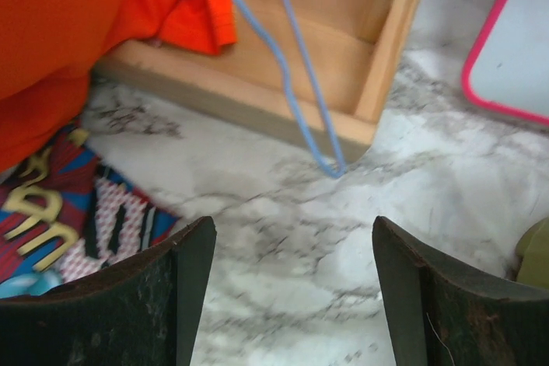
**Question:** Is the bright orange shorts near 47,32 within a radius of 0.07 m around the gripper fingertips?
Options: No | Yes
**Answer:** No

